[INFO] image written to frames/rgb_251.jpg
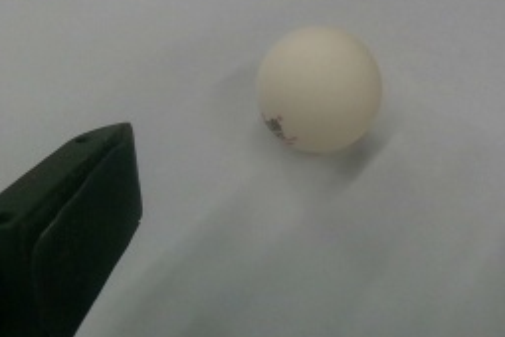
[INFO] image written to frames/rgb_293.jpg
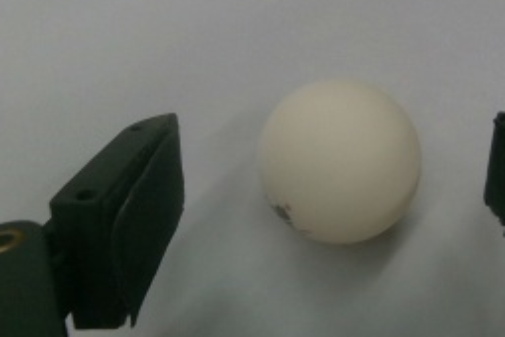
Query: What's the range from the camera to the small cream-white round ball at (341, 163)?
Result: 3.5 inches
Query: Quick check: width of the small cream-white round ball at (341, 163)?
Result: 1.4 inches
